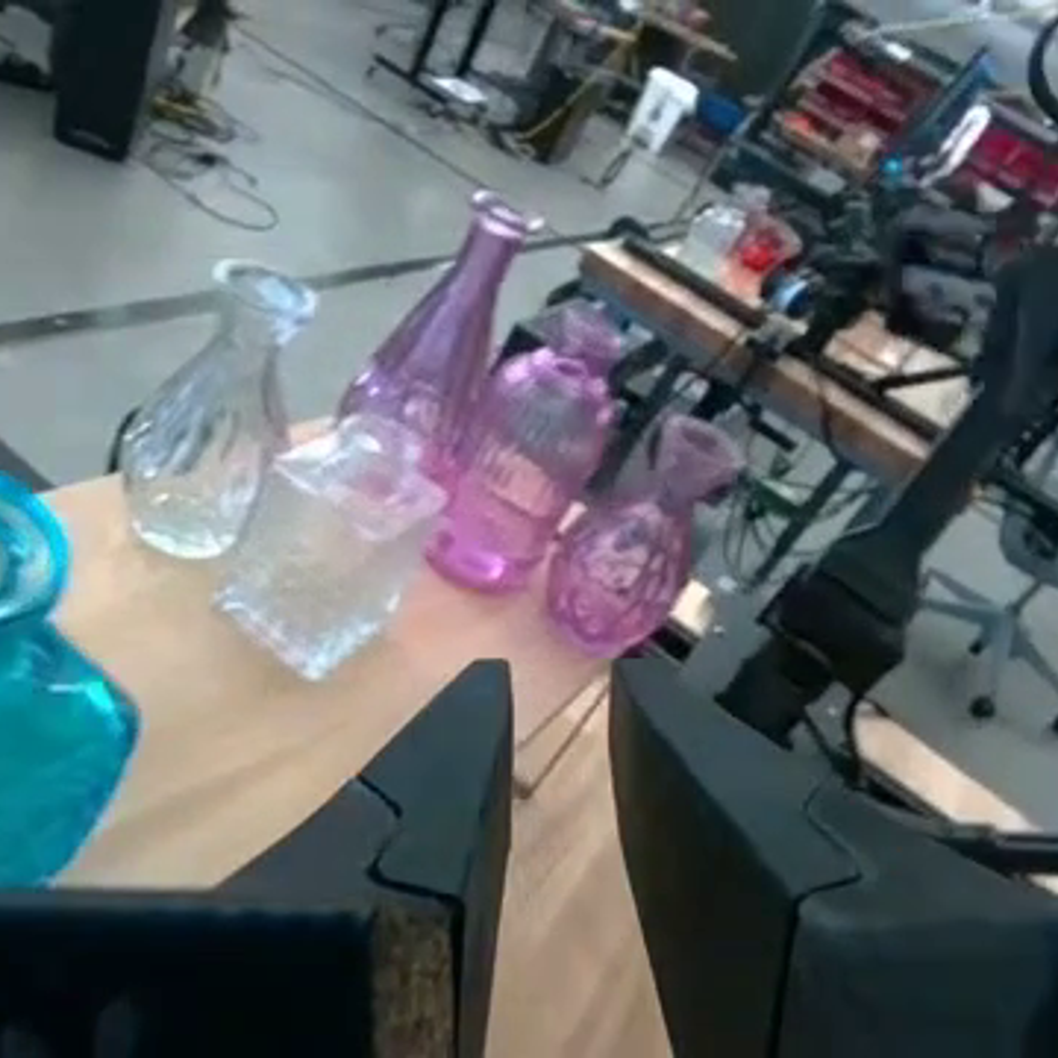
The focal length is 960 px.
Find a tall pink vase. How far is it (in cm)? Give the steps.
Pixel: (542, 427)
Edge pixels: (467, 587), (573, 361)
Span in the image = √((573 - 467)² + (587 - 361)²) = 250 px
True span ≈ 11.3 cm
Distance from the camera = focal length · true span / span in the image = 960 · 11.3 / 250 = 43.4 cm
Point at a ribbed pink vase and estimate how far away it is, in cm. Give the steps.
Pixel: (627, 556)
Edge pixels: (564, 634), (732, 442)
Span in the image = √((732 - 564)² + (634 - 442)²) = 255 px
True span ≈ 11.3 cm
Distance from the camera = focal length · true span / span in the image = 960 · 11.3 / 255 = 42.5 cm
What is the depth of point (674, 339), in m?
1.651
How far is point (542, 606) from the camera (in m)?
0.457
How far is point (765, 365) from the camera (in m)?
1.602
